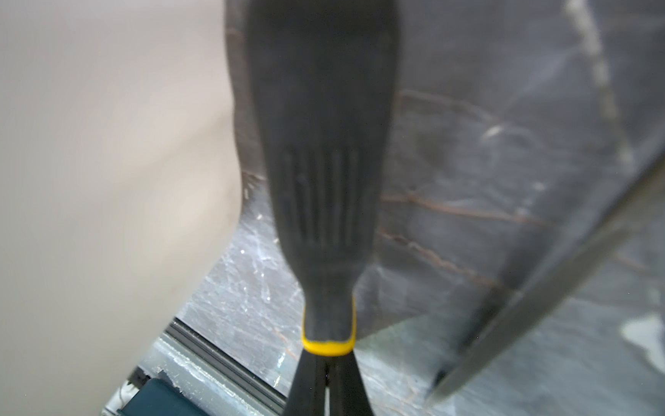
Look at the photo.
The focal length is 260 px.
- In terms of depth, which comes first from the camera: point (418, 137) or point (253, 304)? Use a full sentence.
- When point (418, 137) and point (253, 304) are compared by distance to the camera, the closer is point (418, 137).
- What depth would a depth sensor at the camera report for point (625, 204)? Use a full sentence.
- The range from the camera to point (625, 204) is 0.039 m.
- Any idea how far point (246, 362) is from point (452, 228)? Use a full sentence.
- The segment joining point (246, 362) and point (452, 228) has a length of 0.174 m.
